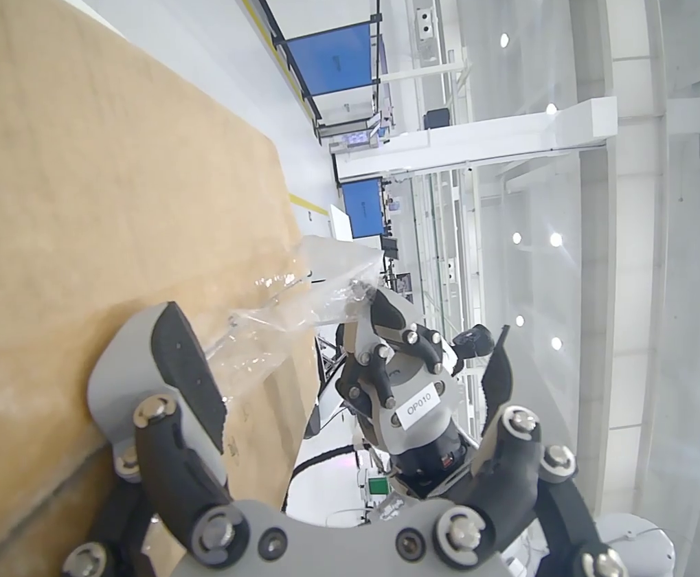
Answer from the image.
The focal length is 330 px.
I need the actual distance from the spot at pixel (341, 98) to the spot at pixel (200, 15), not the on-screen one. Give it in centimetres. About 356.9 centimeters.
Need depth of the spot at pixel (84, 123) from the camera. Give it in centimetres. About 9.2 centimeters.
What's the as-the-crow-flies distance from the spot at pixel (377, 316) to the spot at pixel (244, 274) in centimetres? About 9.2 centimeters.
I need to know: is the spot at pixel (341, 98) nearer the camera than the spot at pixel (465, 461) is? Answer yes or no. No.
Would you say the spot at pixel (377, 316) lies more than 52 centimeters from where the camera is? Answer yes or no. No.
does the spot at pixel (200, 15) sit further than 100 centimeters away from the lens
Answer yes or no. Yes.
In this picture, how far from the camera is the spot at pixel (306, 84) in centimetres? About 456.3 centimeters.
